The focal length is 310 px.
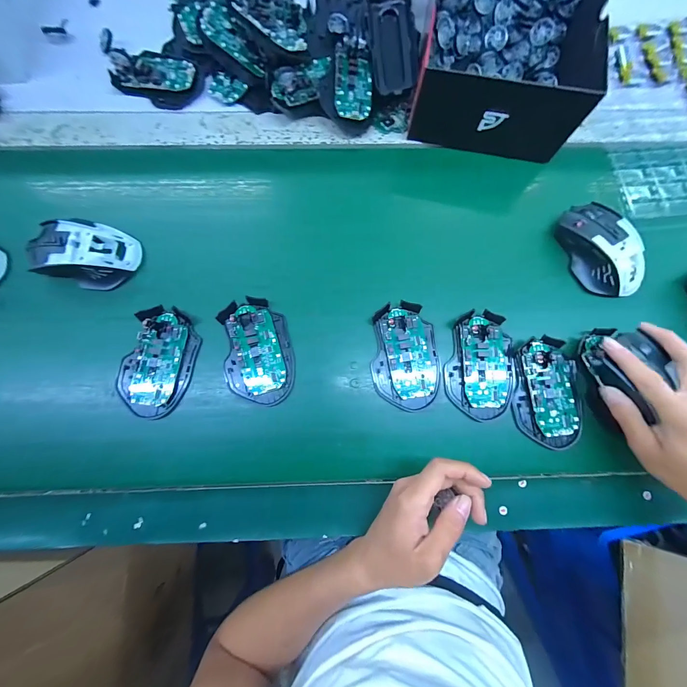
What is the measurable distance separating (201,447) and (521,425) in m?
0.34

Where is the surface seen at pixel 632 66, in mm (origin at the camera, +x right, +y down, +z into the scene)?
(392, -375, 416)

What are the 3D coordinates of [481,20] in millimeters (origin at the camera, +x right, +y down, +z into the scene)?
(179, -418, 397)

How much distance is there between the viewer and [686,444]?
0.862 ft

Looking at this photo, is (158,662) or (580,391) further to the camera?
(158,662)

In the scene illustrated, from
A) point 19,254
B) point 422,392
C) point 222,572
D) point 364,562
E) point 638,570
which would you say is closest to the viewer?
point 364,562

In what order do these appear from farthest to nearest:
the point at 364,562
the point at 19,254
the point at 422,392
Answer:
the point at 19,254
the point at 422,392
the point at 364,562

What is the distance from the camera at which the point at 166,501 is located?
1.028 feet

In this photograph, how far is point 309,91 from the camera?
38.0 cm

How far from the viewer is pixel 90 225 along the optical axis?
334 millimetres

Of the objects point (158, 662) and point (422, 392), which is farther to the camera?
point (158, 662)

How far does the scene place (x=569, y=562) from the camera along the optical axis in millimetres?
695

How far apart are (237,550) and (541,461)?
0.67 meters

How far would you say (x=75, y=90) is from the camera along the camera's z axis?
1.348 feet

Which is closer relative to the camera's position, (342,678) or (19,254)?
(342,678)

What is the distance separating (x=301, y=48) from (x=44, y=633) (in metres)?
0.69

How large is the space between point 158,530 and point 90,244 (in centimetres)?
30.8

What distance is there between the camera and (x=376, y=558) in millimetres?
257

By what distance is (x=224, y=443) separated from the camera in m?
0.32

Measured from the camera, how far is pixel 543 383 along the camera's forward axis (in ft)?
1.08

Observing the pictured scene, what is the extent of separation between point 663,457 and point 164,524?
18.65 inches

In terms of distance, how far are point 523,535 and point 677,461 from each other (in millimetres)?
738

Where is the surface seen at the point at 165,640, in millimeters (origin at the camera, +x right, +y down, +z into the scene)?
(-274, 458, 473)
